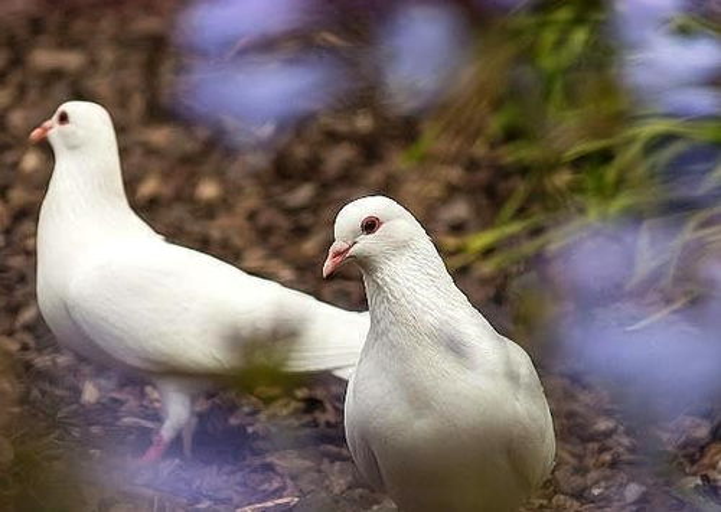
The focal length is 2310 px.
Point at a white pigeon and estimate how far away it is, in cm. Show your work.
Location: (163, 286)
Endpoints: (31, 139), (345, 375)
Size in the image = sqrt((345 - 31)**2 + (375 - 139)**2) = 393 px
Actual size ~ 28.0 cm
Depth = focal length * actual size / size in the image = 2310 * 28.0 / 393 = 164.6 cm
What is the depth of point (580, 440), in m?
1.56
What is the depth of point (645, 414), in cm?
147.4
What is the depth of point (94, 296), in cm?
165.5
